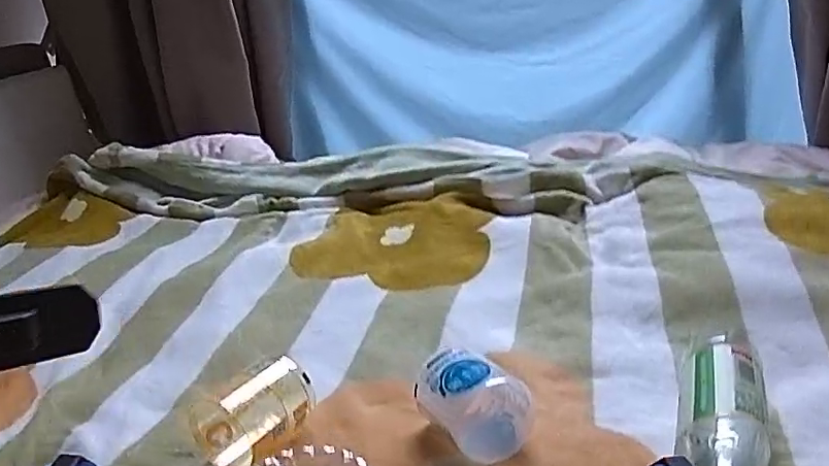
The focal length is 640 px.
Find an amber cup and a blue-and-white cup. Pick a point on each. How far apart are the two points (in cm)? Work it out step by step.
Amber cup: pixel (254, 411), depth ≈ 42.2 cm
Blue-and-white cup: pixel (475, 406), depth ≈ 38.8 cm
Offset in the image plane ≈ 14.5 cm
Depth offset = 42.2 - 38.8 = 3.4 cm
Straight-line distance = √(offset in the image plane² + depth offset²) = √(14.5² + 3.4²) = 14.9 cm
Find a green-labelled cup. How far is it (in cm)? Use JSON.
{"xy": [723, 411], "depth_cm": 31.5}
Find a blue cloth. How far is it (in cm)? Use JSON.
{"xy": [542, 4], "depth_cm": 113.9}
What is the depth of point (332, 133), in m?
1.38
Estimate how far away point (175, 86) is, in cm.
118.7
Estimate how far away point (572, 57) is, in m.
1.16
